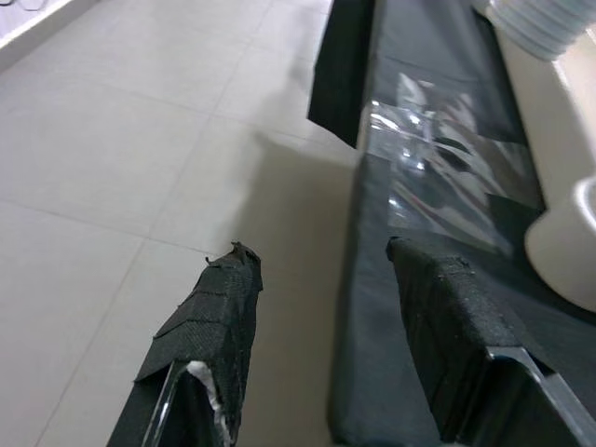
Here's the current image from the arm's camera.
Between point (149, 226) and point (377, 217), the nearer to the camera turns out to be point (377, 217).
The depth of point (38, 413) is 67 cm.
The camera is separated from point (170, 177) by 101 cm.
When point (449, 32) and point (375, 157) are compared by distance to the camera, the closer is point (375, 157).
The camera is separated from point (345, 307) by 17 cm.
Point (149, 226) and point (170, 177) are 16 cm apart.
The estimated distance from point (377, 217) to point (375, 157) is 4 cm.
